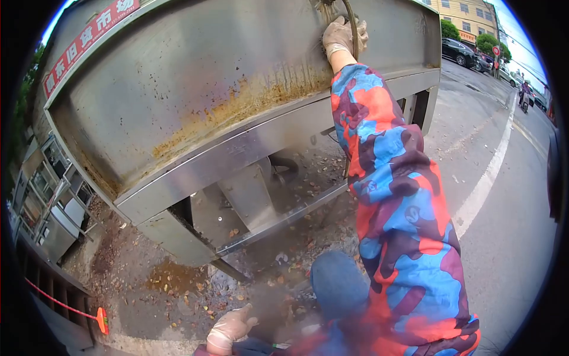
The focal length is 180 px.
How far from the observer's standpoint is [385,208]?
0.163 metres

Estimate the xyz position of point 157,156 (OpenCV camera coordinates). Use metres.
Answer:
(-0.275, -0.043, 0.321)

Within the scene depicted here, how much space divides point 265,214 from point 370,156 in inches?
17.76

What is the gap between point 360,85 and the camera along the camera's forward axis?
0.768 ft

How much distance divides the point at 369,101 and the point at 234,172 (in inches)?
11.98

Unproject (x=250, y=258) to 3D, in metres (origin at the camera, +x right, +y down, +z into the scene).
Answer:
(-0.199, 0.480, 0.969)

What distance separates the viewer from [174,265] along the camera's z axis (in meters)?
0.990

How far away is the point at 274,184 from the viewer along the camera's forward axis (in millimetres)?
614

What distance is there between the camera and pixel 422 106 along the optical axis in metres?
0.625

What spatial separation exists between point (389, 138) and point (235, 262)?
104.1 cm

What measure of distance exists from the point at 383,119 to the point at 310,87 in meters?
0.247

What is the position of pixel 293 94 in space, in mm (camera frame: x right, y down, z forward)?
(22, -189, 386)

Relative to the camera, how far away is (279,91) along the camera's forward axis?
36.7 centimetres

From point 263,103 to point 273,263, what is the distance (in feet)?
2.765

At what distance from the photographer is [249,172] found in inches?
16.37

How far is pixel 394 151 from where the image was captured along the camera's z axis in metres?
0.178

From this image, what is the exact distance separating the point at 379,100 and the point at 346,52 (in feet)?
0.556

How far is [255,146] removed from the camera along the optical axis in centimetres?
37.6
